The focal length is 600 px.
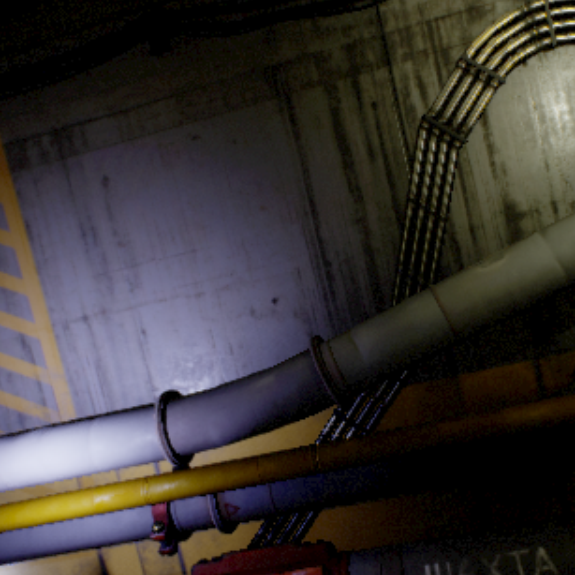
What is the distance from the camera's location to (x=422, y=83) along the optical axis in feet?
18.2

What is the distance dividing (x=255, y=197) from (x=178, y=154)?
2.85ft

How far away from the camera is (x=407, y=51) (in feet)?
18.2

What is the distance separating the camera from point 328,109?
5728 millimetres

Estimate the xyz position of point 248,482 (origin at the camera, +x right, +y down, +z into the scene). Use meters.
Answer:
(-0.32, 1.62, 4.90)

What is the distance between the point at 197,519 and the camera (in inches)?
212

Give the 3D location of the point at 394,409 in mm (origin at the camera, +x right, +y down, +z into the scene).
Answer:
(1047, 1194, 5699)

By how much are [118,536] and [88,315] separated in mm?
2204

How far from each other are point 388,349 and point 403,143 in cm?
214

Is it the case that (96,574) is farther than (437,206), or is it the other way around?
(96,574)

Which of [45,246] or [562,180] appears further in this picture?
[45,246]

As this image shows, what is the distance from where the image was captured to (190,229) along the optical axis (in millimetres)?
6046

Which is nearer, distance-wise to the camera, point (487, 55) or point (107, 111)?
point (487, 55)

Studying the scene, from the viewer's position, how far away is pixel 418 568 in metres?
4.57

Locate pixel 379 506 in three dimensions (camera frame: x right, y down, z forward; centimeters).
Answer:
(92, 219, 576)

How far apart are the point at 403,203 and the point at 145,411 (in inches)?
117

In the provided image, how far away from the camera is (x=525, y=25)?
5275mm

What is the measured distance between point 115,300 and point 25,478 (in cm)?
189

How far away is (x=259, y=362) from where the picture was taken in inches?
235

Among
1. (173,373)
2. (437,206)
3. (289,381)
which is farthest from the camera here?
(173,373)

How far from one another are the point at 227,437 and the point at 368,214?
243cm

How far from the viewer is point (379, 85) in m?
5.63

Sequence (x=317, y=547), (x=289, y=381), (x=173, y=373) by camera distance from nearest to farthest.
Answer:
(x=289, y=381)
(x=317, y=547)
(x=173, y=373)
